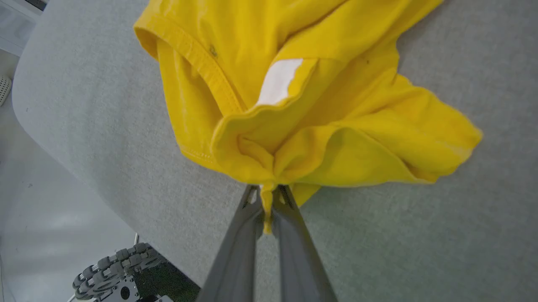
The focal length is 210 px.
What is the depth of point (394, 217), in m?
0.109
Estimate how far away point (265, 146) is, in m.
0.091
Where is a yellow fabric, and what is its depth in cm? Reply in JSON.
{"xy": [361, 130], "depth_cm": 9.0}
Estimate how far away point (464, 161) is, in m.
0.095
